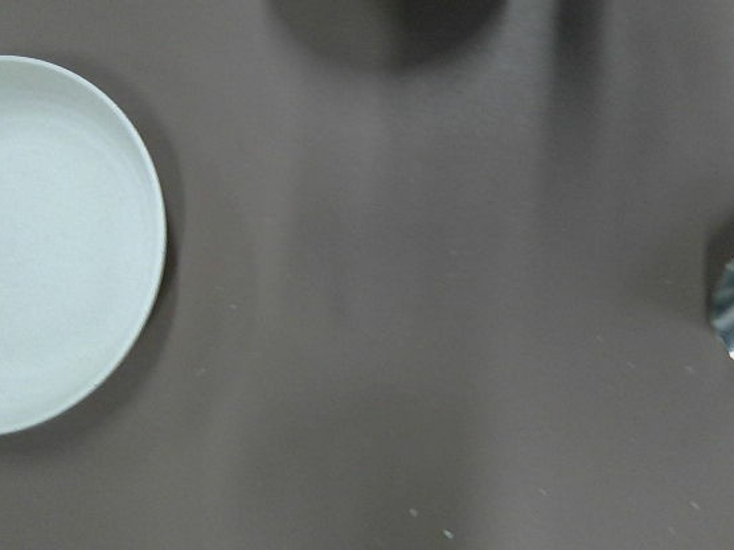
Roughly how far is point (110, 78) from the round cream plate at pixel (41, 241) in the actual scene?
A) 4.7cm
B) 10.0cm
B
Find the depth of the round cream plate at pixel (41, 241).
A) 7.4cm
B) 34.5cm
C) 15.9cm
B
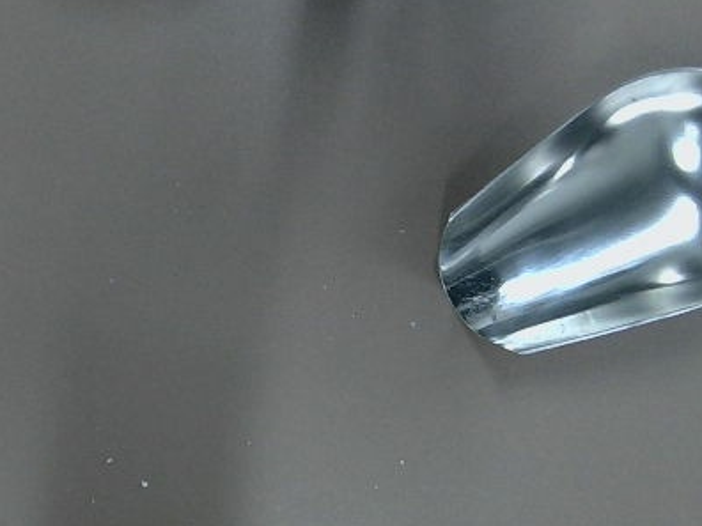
Roughly how far is point (213, 153) from point (0, 105) in the actual scene?
A) 109.4cm
B) 22.6cm
C) 10.3cm
D) 49.7cm
C
Find the depth of the metal scoop at pixel (626, 209).
A) 13.2cm
B) 21.8cm
C) 59.9cm
D) 36.1cm
D
